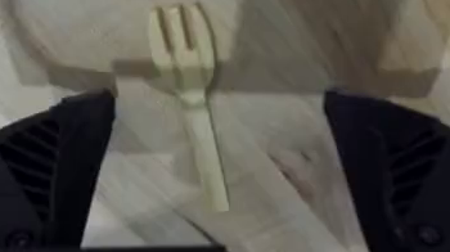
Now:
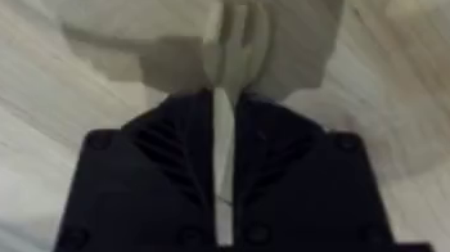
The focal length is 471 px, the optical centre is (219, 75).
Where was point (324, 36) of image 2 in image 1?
[304, 56]
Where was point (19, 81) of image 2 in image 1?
[4, 70]
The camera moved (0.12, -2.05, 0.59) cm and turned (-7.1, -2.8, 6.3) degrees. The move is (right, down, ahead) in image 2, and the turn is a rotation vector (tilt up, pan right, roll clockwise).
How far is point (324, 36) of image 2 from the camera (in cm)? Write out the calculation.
Same point in image 1: (304, 56)
Lens distortion: small
Corrected for the turn = (304, 56) rotated by (7.1, 2.8, -6.3) degrees = (323, -14)
Disparity in y = -14 - 36 = -50 px
Pixels from centre = -14 - 75 = -89 px
Depth = (focal length * move down - pixels from centre * move ahead) / disparity = (471 * (-2.05) - (-89) * 0.59) / (-50) = (-965.55 - (-52.51)) / (-50) = -913.04 / (-50) = 18.3 cm
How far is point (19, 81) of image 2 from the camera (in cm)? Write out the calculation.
Same point in image 1: (4, 70)
Lens distortion: small
Corrected for the turn = (4, 70) rotated by (7.1, 2.8, -6.3) degrees = (28, 34)
Disparity in y = 34 - 81 = -47 px
Pixels from centre = 34 - 75 = -41 px
Depth = (focal length * move down - pixels from centre * move ahead) / disparity = (471 * (-2.05) - (-41) * 0.59) / (-47) = (-965.55 - (-24.19)) / (-47) = -941.36 / (-47) = 20.0 cm
